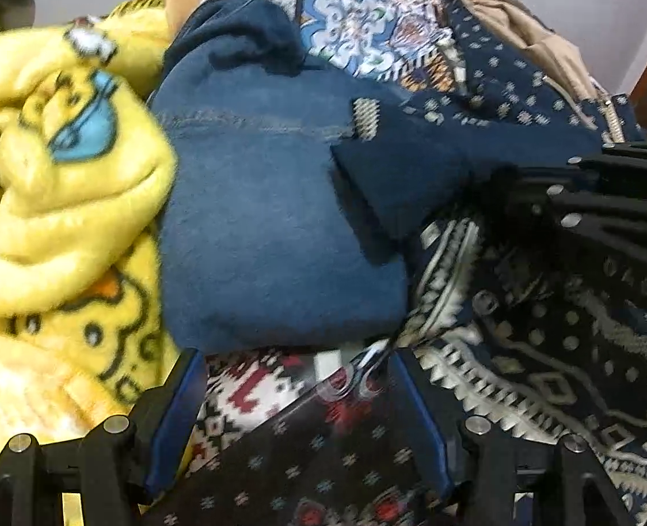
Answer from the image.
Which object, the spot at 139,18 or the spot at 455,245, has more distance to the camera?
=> spot at 139,18
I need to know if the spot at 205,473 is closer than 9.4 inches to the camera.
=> yes
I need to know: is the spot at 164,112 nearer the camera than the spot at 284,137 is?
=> yes
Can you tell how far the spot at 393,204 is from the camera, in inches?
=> 6.4
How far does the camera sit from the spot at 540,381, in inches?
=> 5.1
